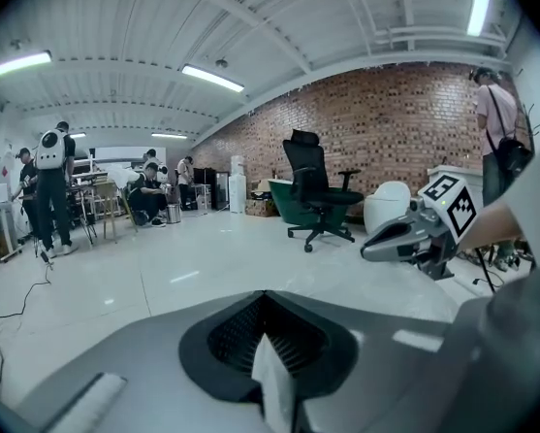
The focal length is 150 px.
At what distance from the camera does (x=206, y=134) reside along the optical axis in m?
4.54

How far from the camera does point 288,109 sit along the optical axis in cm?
246.7

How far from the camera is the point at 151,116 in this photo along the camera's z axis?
9.804 feet

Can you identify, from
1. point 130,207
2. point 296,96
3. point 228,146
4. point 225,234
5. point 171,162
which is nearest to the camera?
point 225,234

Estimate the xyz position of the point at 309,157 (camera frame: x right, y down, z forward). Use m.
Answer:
(0.418, -0.619, 1.465)

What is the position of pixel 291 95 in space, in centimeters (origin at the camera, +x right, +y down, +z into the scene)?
(42.3, -233.0, 237.2)

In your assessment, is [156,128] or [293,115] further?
[156,128]

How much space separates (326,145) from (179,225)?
104.10 inches

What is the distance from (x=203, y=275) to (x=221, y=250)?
0.37 metres

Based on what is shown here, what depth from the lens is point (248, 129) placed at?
3196mm

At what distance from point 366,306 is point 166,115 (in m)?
5.42

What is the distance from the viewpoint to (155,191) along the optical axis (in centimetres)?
199.6

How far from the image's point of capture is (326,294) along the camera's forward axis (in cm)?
60.8

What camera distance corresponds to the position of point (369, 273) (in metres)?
0.74

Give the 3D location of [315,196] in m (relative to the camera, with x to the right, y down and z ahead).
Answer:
(0.338, -0.149, 1.061)

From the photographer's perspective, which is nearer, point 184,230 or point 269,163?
point 184,230

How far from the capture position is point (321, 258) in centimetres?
98.4

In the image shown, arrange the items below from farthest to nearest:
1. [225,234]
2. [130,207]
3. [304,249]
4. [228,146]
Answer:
1. [228,146]
2. [130,207]
3. [225,234]
4. [304,249]

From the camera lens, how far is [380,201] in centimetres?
123.1

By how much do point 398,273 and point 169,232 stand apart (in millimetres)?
2347

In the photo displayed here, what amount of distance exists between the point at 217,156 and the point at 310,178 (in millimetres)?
3705

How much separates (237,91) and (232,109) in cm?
69.2

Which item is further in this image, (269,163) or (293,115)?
(269,163)
